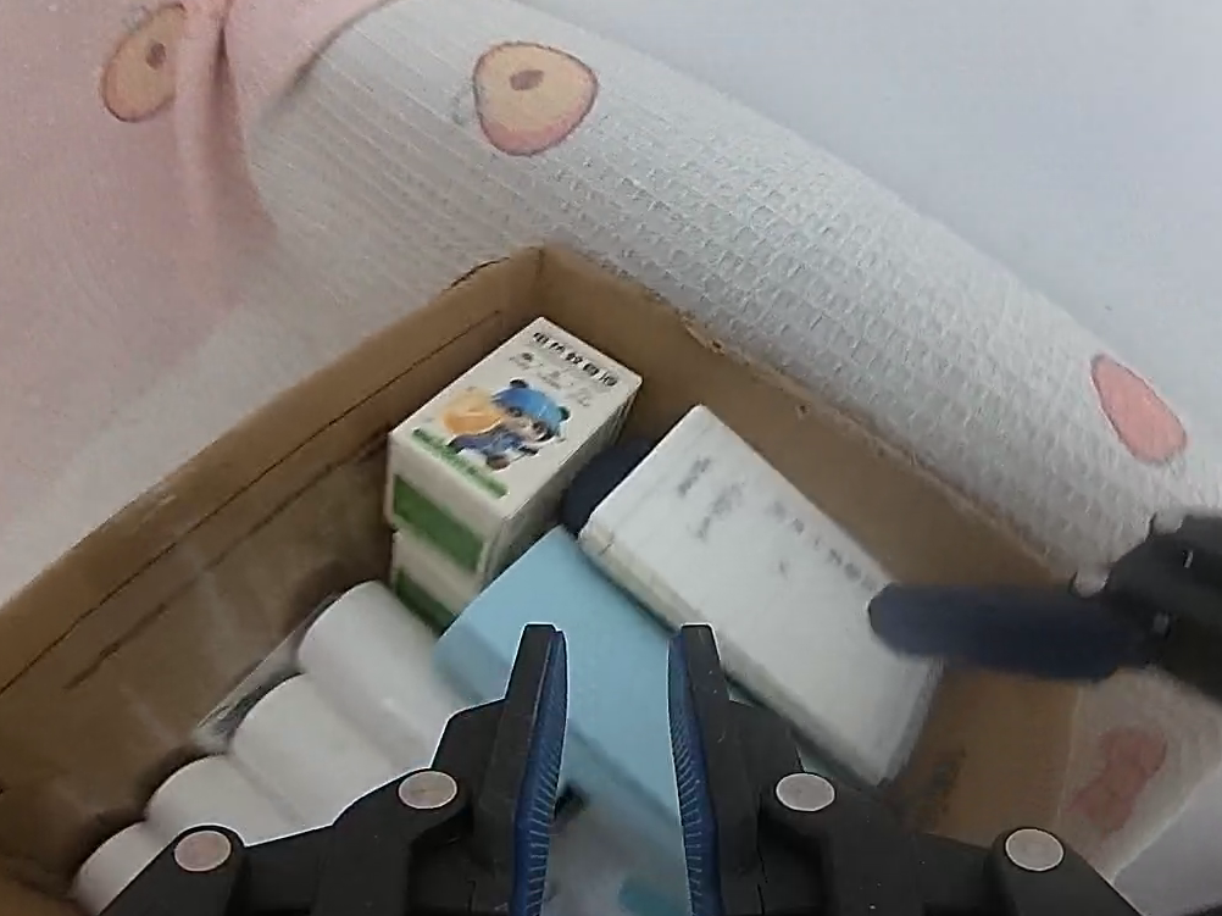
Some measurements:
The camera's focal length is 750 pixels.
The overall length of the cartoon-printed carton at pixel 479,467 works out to 9.2 centimeters.
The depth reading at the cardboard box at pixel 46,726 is 15.1 centimeters.
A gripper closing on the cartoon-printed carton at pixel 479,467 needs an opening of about 5.1 centimeters.
